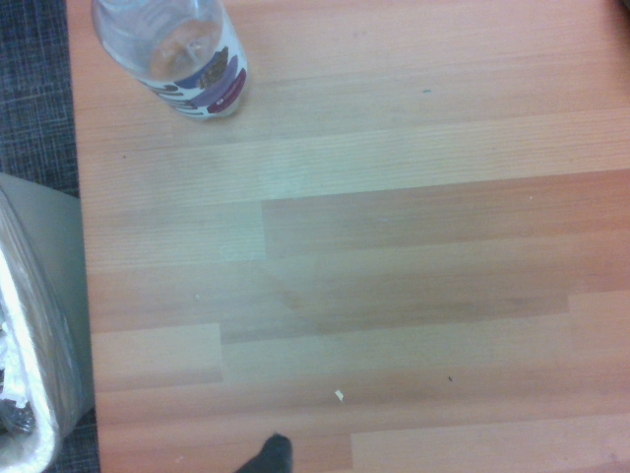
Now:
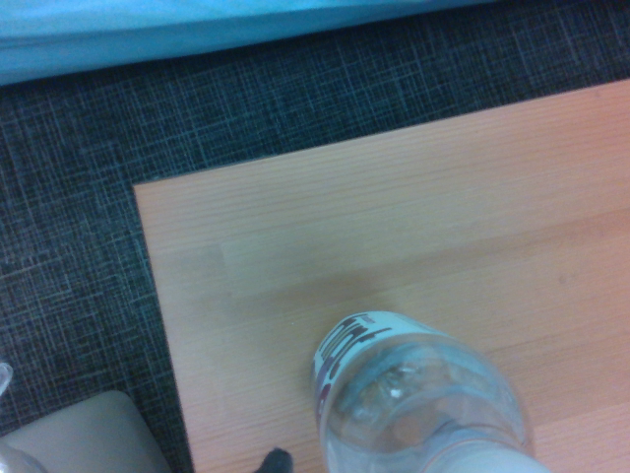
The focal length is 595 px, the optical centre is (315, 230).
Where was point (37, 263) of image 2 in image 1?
[43, 93]
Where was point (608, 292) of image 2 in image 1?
[388, 49]
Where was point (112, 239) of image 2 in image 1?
hidden
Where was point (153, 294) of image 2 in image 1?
hidden
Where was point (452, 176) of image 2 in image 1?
out of view
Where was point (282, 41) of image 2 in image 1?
out of view
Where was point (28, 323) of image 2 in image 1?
[28, 141]
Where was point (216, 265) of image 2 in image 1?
out of view
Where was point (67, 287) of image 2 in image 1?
[63, 115]
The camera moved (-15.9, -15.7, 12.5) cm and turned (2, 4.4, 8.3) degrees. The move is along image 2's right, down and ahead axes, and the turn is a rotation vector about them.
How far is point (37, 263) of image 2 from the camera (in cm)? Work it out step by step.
In image 1: (43, 93)
Lens distortion: small
Without the rotation = (43, 93) rotated by (-2, -4.4, -8.3) degrees = (-29, 155)
Parallax in y = 155 - 263 = -108 px
Pixels from centre = 155 - 230 = -75 px
Depth = (focal length * move down - pixels from centre * move ahead) / parallax = (595 * (-15.7) - (-75) * 12.5) / (-108) = (-9341.5 - (-937.5)) / (-108) = -8404 / (-108) = 77.8 cm
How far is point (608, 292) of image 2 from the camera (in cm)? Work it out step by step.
In image 1: (388, 49)
Lens distortion: small
Without the rotation = (388, 49) rotated by (-2, -4.4, -8.3) degrees = (317, 67)
Parallax in x = 317 - 608 = -291 px
Pixels from centre = 317 - 315 = 2 px
Depth = (focal length * move right - pixels from centre * move ahead) / parallax = (595 * (-15.9) - 2 * 12.5) / (-291) = (-9460.5 - 25) / (-291) = -9485.5 / (-291) = 32.6 cm
